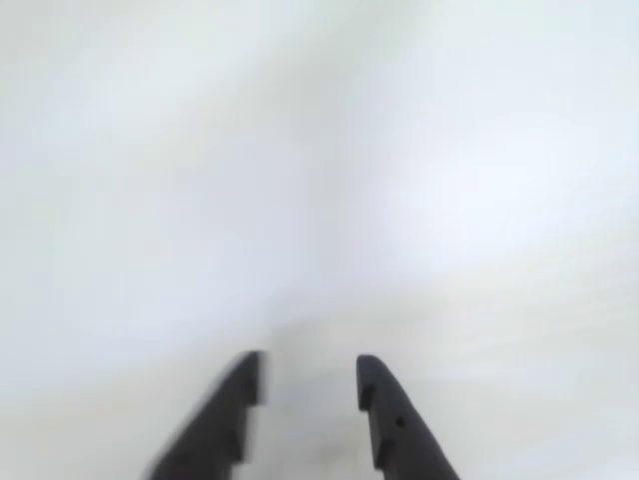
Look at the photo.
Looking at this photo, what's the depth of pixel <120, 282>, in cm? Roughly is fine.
18

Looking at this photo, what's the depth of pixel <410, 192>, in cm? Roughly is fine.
16

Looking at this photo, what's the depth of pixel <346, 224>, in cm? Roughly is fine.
16

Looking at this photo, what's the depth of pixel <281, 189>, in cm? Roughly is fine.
17

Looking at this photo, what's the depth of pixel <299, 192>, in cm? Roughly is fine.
17

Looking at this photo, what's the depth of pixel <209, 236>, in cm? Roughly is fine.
17

